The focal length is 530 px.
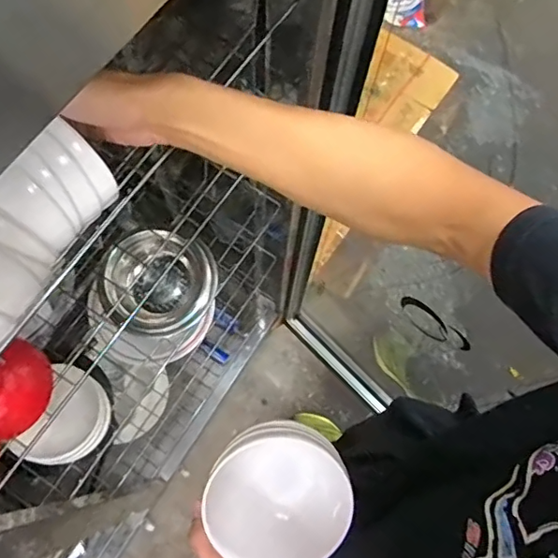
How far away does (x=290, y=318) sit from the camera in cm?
141.8

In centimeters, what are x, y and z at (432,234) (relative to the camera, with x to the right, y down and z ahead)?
(11.8, -3.4, 40.7)

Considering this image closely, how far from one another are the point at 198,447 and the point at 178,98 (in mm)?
1262

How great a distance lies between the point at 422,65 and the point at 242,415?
1.300 meters

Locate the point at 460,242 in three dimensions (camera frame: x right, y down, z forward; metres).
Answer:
(0.137, -0.027, 0.398)

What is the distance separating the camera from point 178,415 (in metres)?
1.312

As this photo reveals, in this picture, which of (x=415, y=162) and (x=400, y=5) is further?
(x=400, y=5)

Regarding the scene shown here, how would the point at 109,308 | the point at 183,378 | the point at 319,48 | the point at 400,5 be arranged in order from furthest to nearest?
1. the point at 400,5
2. the point at 183,378
3. the point at 109,308
4. the point at 319,48

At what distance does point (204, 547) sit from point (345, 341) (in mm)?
1100

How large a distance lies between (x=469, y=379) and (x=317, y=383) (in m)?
0.479

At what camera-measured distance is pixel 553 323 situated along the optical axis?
33.4cm

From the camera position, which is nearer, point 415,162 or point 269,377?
point 415,162

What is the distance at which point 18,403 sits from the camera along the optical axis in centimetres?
53.6

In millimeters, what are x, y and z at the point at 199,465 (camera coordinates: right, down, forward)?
(-218, 515, 1451)

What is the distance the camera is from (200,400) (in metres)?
1.334

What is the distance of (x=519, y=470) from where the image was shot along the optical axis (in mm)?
345

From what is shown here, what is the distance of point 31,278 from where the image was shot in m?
0.355

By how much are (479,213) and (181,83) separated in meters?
0.225

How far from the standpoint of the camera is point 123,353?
39.42 inches

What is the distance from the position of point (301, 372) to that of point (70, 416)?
0.962m

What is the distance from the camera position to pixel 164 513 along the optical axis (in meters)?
1.404

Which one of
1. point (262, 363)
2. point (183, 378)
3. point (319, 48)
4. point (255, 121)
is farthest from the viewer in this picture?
point (262, 363)

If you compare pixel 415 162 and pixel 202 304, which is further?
pixel 202 304
